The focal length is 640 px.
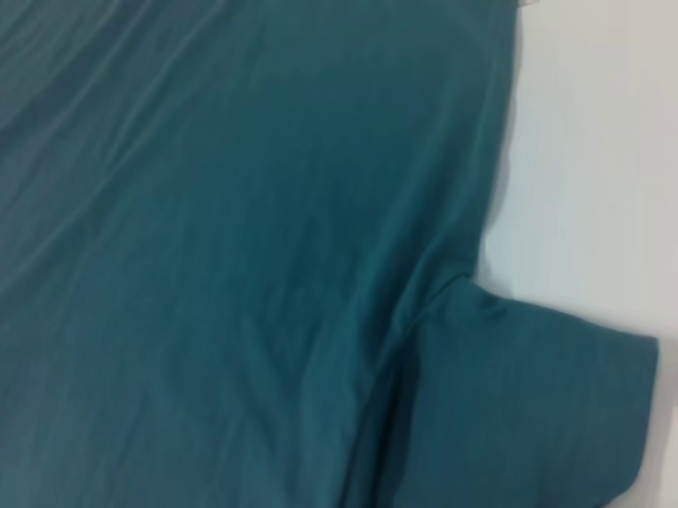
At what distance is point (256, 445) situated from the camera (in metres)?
0.26

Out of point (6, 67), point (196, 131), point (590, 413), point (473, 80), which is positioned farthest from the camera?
point (6, 67)

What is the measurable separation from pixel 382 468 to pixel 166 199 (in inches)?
8.26

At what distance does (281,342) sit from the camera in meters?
0.28

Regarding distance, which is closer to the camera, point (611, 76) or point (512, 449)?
point (512, 449)

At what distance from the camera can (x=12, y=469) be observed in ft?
1.04

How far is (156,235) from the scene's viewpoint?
35.9 centimetres

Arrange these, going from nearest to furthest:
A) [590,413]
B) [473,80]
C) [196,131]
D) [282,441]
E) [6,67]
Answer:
[590,413], [282,441], [473,80], [196,131], [6,67]

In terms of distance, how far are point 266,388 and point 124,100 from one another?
0.27m

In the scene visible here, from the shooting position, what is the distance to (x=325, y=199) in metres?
0.32

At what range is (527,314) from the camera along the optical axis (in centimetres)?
24.1

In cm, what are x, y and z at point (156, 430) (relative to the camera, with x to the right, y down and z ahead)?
(-8.5, 7.8, 29.0)

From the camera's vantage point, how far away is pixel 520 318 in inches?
9.50

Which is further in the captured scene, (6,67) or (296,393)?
(6,67)

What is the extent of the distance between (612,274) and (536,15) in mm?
151

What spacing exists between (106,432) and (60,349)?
6.6cm

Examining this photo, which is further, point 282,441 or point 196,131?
point 196,131

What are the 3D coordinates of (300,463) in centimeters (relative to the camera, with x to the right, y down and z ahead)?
(-1.8, 8.0, 25.0)

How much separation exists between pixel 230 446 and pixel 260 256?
9.2 cm

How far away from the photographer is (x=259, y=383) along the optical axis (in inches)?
10.94

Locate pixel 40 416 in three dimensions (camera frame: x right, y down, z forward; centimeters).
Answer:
(-15.3, 8.1, 32.6)

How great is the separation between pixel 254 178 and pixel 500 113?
13.3 centimetres

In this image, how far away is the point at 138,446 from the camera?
29.0 cm
